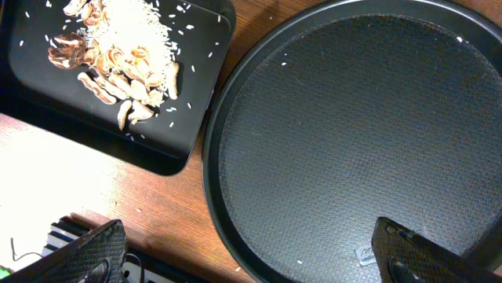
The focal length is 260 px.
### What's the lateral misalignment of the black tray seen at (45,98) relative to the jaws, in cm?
left 24.6 cm

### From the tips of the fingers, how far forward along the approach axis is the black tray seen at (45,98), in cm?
~22.1 cm

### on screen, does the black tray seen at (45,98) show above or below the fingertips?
above

